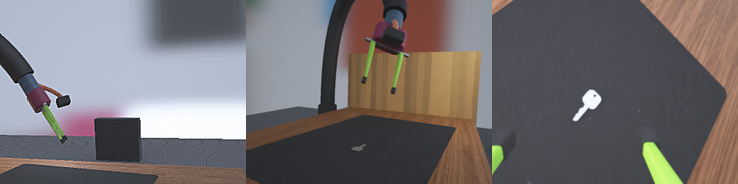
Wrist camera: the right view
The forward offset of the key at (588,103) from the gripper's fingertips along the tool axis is 14.3cm.
